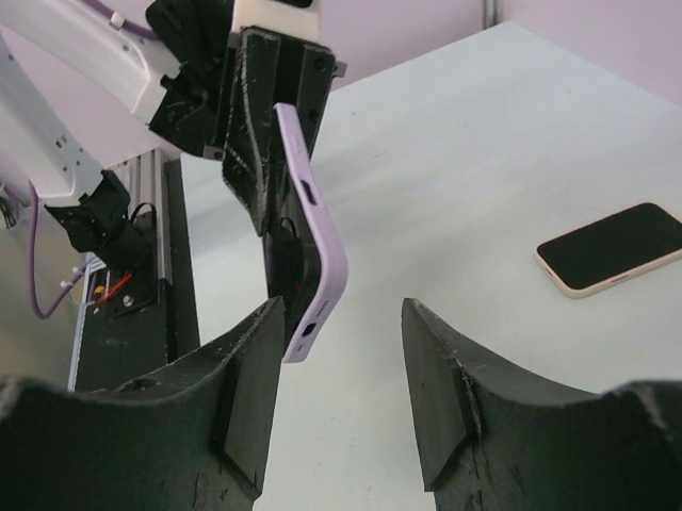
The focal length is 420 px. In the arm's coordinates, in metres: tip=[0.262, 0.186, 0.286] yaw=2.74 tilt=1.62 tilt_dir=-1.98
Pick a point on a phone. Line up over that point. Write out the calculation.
Phone: at (635, 240)
Going straight down, the gripper lands at: (411, 490)
Error right in the image ≈ 0.260 m
Error up in the image ≈ 0.216 m
Image right, in the arm's axes = (cos(yaw), sin(yaw)) = (cos(2.74), sin(2.74)) = (-0.920, 0.391)
Image up, in the arm's axes = (-sin(yaw), cos(yaw)) = (-0.391, -0.920)
Move = error right × image right + error up × image up = 0.260 × (-0.920, 0.391) + 0.216 × (-0.391, -0.920) = (-0.324, -0.097) m
Target = tip + move = (0.262, 0.186) + (-0.324, -0.097) = (-0.062, 0.089) m
Distance to move = √((-0.324)² + (-0.097)²) = 0.338 m
Lined up before the move (within 0.02 m)? 0.338 ≥ 0.02, so no
